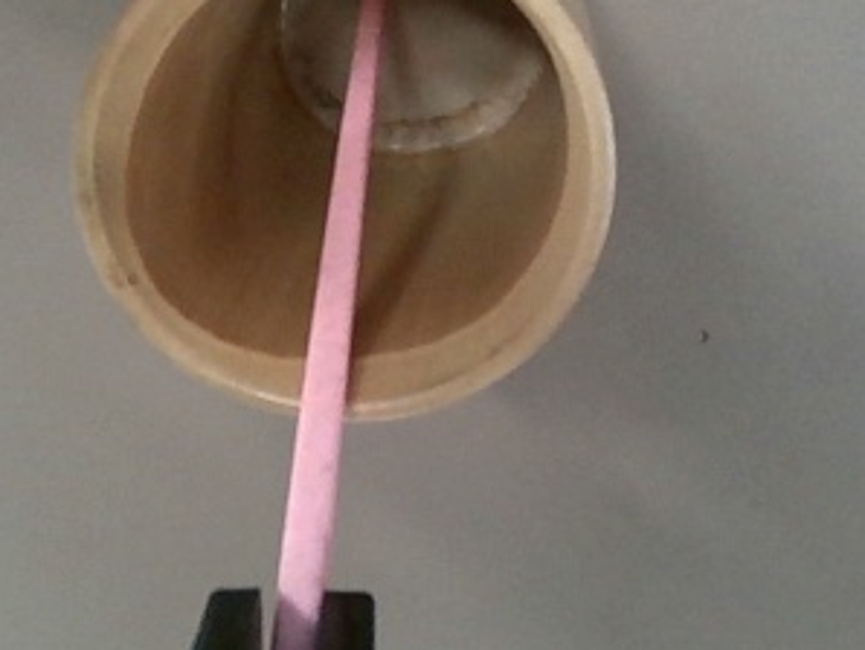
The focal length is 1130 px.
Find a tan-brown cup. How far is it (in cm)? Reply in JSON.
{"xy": [230, 134], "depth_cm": 23.3}
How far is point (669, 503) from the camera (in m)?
0.326
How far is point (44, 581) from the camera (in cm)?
36.6
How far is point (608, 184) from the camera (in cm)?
16.4
